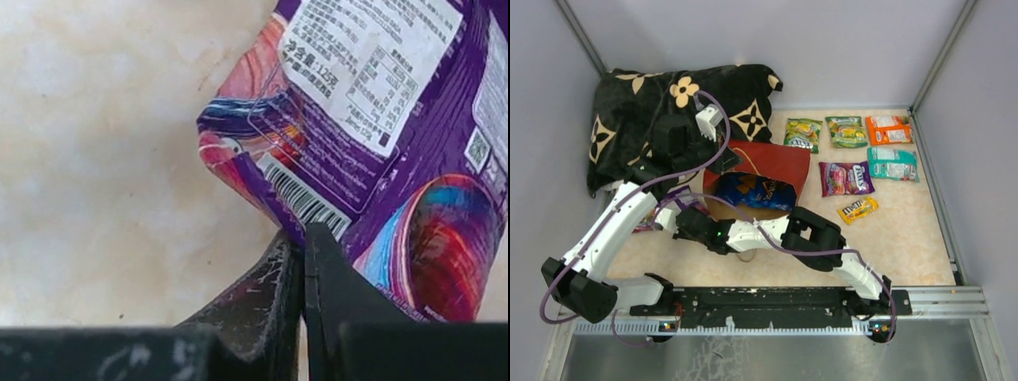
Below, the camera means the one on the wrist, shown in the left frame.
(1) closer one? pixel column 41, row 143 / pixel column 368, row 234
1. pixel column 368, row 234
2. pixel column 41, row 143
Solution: 1
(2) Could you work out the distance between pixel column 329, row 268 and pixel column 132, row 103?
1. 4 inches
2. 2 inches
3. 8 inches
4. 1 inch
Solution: 1
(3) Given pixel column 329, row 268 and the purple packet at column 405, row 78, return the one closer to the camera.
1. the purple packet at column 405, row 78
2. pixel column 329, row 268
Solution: 2
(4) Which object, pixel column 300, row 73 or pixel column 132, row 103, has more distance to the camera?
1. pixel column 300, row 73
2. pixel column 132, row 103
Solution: 2
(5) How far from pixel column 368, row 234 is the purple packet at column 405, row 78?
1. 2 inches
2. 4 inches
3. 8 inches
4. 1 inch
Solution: 1
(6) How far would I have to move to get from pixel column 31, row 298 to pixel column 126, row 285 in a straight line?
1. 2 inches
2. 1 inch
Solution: 2
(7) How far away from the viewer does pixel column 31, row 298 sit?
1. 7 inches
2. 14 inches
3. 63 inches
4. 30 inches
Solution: 1
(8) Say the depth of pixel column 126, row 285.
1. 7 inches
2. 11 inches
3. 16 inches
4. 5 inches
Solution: 1
